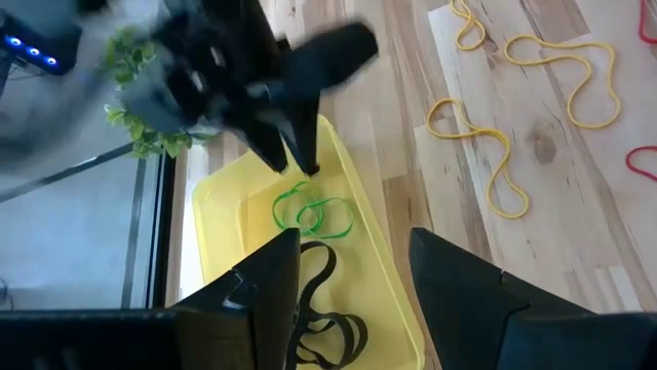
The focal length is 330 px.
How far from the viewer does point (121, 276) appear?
187.3 centimetres

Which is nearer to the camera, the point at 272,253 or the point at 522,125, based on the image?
the point at 272,253

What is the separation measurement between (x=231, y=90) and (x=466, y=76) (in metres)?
0.250

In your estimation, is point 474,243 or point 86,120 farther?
point 86,120

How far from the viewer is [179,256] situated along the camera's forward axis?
0.460m

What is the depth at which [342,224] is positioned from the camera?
36.5 cm

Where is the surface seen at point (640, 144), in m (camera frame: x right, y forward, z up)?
(0.251, 0.267, 0.035)

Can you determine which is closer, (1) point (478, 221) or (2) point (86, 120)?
(1) point (478, 221)

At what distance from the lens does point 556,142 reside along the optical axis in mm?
294

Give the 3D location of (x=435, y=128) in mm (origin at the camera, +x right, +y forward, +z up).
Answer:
(110, 349, 62)

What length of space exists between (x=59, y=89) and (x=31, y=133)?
17.84 inches

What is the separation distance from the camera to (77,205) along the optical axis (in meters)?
2.275

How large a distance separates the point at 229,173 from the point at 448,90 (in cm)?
26.0

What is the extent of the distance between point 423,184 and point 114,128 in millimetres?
2614

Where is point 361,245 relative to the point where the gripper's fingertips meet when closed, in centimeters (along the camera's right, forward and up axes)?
(2.2, 23.9, -4.1)

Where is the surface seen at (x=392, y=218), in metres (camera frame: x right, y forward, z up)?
(0.063, 0.343, -0.031)

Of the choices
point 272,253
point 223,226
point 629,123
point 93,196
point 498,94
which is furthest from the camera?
point 93,196

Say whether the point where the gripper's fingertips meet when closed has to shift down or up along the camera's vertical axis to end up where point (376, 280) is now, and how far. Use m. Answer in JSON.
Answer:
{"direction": "down", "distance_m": 0.073}

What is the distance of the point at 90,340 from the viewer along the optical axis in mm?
34

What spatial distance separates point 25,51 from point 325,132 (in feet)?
11.564

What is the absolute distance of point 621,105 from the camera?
281mm

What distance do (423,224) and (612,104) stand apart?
7.53 inches

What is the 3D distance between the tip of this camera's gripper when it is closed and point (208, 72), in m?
0.168

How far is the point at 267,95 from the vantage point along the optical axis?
0.229m

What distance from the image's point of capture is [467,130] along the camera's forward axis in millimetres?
334

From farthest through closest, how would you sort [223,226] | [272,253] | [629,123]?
[223,226] > [629,123] > [272,253]

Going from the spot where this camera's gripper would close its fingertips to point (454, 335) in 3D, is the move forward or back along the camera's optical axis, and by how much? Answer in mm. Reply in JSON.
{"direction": "back", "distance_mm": 31}
